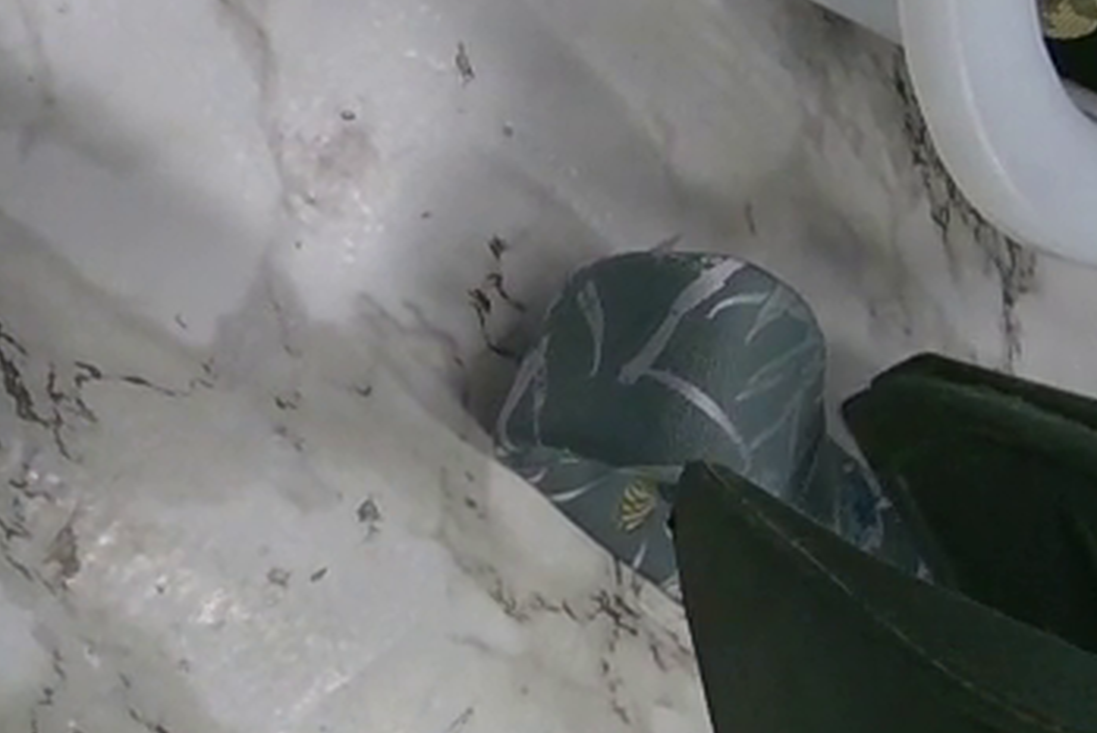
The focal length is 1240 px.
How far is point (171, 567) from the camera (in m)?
0.215
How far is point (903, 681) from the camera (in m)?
0.086
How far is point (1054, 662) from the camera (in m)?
0.086
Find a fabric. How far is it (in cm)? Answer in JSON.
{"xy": [674, 360], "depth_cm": 18.6}
